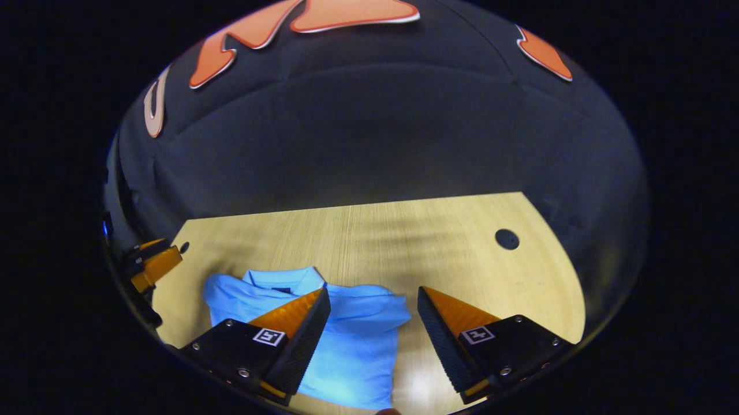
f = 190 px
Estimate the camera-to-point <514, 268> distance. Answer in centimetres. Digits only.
21.2
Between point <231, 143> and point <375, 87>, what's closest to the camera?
point <375, 87>
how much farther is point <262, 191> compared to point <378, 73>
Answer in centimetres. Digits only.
16.9
